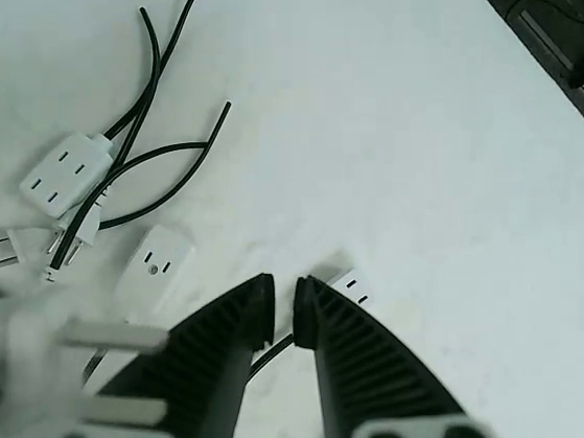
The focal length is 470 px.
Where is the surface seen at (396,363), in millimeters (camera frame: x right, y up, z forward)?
(21, -29, 95)

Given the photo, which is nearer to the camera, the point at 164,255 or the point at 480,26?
the point at 164,255

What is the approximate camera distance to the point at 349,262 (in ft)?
1.020

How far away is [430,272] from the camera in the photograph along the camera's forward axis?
1.049 ft

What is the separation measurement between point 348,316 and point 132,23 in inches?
11.14

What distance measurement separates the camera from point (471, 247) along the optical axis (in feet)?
1.079

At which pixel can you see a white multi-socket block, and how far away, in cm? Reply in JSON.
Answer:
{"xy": [63, 168], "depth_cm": 28.2}

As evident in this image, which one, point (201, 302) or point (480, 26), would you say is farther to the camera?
point (480, 26)

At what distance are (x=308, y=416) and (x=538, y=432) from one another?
0.157m

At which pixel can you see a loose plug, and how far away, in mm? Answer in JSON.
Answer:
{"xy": [9, 249], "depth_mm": 276}

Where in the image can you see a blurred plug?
(92, 369)

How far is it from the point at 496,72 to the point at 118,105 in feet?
0.910

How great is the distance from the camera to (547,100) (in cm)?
36.6

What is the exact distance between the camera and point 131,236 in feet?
0.953

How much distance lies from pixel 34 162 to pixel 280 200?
0.492 ft

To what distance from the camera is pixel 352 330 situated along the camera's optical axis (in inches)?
4.17

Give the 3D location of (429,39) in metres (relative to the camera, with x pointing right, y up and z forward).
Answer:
(0.105, 0.136, 0.360)

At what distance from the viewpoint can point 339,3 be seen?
1.157ft

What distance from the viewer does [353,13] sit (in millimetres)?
353
